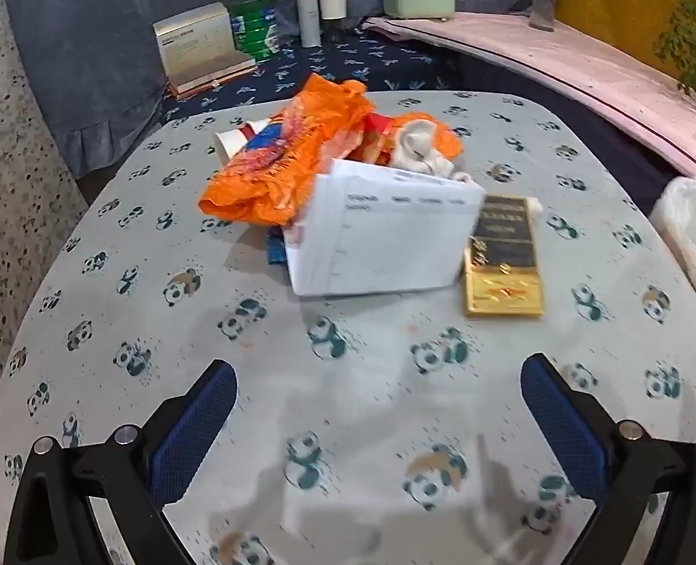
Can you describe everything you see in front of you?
My two open gripper fingers are over a table with a pale cover printed with pandas. A pile of things sits towards the far side, including a crumpled orange plastic bag, white papers, a whitish cloth and a gold and black rectangular item. Behind the table are a dark patterned surface holding a box and some containers, and a pink covered surface.
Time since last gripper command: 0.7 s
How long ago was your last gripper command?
0.7 s ago
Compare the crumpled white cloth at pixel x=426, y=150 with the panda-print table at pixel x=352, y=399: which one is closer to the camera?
The panda-print table.
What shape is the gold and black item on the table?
It is a flat rectangle.
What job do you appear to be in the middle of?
Probably clearing clutter off a table
